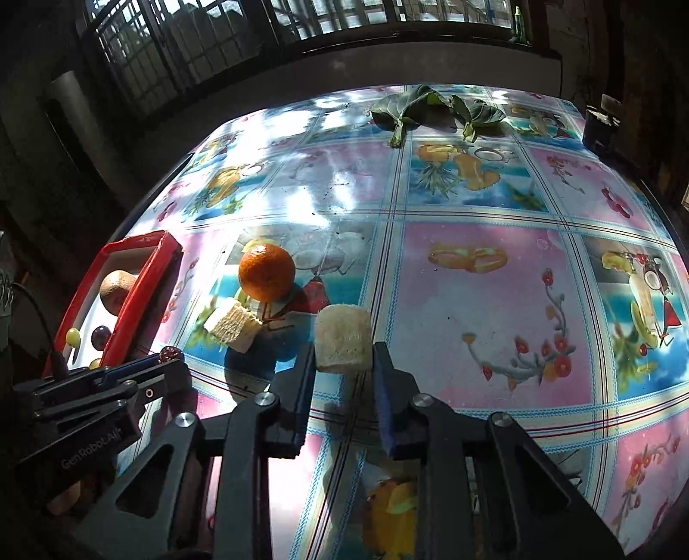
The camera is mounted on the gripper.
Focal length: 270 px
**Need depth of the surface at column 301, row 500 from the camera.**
The surface at column 301, row 500 sits about 9.7 cm away.

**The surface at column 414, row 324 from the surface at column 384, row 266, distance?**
That's roughly 4.6 cm.

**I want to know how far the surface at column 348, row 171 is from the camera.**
About 25.1 cm.

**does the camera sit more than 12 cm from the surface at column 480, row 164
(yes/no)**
yes

